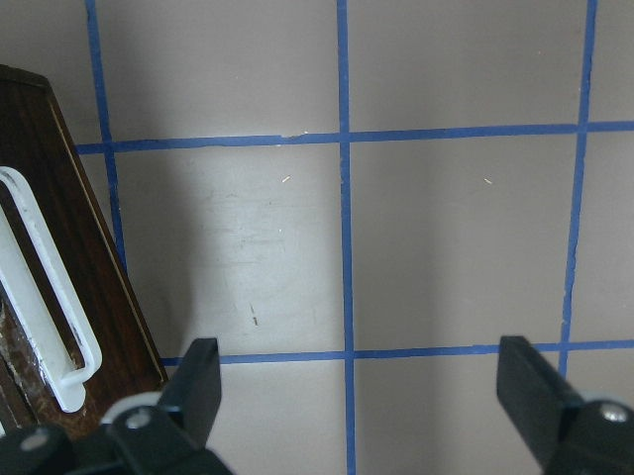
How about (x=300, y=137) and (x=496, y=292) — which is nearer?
(x=300, y=137)

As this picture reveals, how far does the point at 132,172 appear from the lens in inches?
18.29

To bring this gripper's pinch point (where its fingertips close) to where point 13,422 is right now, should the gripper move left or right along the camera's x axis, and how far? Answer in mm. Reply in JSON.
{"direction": "left", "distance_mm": 208}

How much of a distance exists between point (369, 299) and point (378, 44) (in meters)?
0.26

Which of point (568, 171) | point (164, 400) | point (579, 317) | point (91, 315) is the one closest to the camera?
point (164, 400)

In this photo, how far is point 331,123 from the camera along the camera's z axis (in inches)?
17.99

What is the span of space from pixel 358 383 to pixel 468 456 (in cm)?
16.0

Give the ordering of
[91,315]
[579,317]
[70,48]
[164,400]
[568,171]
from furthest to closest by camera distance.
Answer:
1. [579,317]
2. [568,171]
3. [70,48]
4. [91,315]
5. [164,400]

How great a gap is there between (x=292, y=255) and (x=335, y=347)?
0.372 ft

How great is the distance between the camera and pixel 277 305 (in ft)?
1.63

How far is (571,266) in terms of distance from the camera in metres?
0.49

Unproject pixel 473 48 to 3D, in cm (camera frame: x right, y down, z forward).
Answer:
(14.2, -17.9, 44.4)

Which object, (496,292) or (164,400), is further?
(496,292)

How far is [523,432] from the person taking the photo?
0.13 metres

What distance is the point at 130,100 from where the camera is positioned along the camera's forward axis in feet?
1.48

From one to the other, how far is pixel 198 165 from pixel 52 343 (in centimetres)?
20.8

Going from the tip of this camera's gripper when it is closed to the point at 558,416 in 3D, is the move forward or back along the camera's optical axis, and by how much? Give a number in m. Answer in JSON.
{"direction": "back", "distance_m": 0.051}

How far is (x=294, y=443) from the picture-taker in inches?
20.89

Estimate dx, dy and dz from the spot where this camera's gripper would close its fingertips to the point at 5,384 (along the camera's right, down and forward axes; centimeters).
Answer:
(-21.4, 5.6, 13.4)

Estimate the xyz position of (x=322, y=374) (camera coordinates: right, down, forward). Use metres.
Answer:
(-0.002, 0.154, 0.513)

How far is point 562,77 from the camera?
17.71 inches

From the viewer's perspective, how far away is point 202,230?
0.48 meters

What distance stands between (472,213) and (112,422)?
43.1cm

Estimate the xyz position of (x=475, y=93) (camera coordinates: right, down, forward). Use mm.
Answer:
(148, -139, 452)

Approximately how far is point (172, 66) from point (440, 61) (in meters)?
0.26

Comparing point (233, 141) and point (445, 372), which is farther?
point (445, 372)

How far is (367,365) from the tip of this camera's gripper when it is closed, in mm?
369
